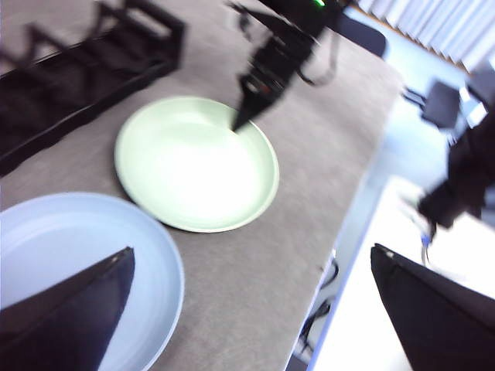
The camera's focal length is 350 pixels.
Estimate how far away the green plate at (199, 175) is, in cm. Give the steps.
Actual size ≈ 21.0 cm
Edges: (130, 118), (263, 211)
Size in pixels = √((263 - 130)² + (211 - 118)²) = 162 px
Distance from the camera = focal length · actual size / size in pixels = 350 · 21.0 / 162 = 45.4 cm
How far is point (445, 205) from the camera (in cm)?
50.0
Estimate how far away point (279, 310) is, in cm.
38.1
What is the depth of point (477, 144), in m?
0.435
